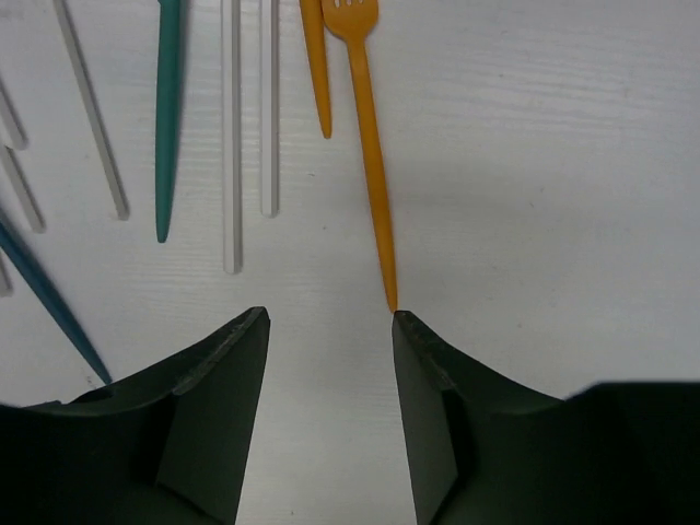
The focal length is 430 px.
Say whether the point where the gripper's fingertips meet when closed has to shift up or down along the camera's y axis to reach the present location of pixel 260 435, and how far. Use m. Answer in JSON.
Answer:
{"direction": "down", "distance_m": 0.084}

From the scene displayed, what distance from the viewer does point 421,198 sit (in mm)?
206

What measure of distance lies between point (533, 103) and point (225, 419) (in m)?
0.182

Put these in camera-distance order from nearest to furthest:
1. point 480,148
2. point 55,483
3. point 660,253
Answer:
point 55,483 → point 480,148 → point 660,253

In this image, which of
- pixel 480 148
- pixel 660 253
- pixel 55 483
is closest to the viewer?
pixel 55 483

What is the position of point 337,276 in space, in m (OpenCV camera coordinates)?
(-0.004, 0.003, 0.220)

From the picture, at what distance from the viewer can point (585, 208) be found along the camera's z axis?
210 millimetres

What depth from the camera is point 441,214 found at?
20.9 centimetres

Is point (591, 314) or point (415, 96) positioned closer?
point (415, 96)

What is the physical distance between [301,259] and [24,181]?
0.438 feet

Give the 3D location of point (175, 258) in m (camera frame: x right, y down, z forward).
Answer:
(-0.085, -0.005, 0.213)

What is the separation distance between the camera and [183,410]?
75 mm

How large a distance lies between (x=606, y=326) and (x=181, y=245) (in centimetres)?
23.3

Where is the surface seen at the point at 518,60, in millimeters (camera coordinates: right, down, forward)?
(76, -91, 185)

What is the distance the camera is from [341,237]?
0.212 meters

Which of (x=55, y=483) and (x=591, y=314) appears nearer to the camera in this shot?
(x=55, y=483)

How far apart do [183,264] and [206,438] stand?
0.143m

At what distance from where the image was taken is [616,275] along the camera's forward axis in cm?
22.5

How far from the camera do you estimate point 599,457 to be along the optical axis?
35 mm

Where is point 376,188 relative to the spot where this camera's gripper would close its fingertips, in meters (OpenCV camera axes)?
(0.020, -0.055, 0.050)

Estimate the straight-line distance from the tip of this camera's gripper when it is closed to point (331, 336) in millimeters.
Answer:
86

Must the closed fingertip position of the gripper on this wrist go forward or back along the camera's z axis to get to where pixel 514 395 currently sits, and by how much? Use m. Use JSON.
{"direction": "back", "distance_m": 0.075}

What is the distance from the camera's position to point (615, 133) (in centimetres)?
19.8

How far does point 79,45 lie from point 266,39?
78mm

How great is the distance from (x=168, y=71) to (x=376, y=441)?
0.226 meters

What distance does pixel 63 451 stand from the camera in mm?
49
